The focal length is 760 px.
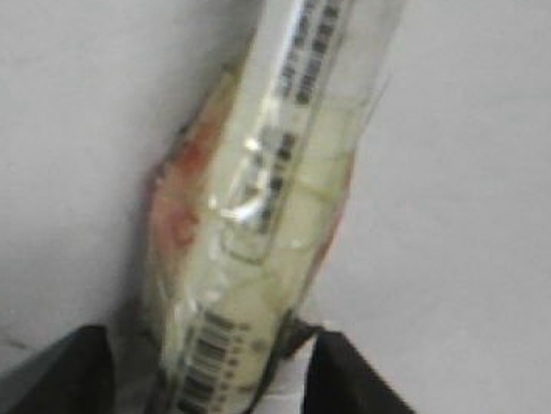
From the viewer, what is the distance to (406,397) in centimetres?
9.6

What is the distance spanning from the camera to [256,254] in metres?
0.090

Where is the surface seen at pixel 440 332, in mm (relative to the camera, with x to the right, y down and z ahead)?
(30, 23, 147)

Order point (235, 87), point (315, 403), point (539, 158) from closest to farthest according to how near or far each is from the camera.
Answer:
point (235, 87), point (315, 403), point (539, 158)

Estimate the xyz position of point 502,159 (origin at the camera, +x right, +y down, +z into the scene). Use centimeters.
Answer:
(3.8, -0.8, 13.2)

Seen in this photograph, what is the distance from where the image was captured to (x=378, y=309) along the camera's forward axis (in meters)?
0.138

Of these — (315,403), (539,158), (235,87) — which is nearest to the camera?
(235,87)

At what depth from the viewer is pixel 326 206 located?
9.0cm

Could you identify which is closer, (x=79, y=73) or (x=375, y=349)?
(x=79, y=73)

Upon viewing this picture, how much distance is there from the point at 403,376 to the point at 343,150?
7.4cm

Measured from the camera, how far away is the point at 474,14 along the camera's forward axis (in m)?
0.117

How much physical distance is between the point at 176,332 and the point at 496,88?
0.215 ft

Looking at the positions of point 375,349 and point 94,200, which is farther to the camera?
point 375,349

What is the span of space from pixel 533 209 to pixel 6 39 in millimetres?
95

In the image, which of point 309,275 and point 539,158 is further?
point 539,158

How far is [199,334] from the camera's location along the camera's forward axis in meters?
0.095

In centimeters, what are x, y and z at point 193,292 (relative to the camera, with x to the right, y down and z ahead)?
(-1.0, 1.0, 9.3)

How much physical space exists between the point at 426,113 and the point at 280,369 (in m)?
0.050

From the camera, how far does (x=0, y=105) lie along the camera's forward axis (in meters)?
0.097

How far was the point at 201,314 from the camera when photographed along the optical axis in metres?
0.094

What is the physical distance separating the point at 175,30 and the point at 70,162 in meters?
0.024

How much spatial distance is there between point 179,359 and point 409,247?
5.2cm

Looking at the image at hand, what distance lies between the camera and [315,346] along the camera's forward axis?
0.114 meters
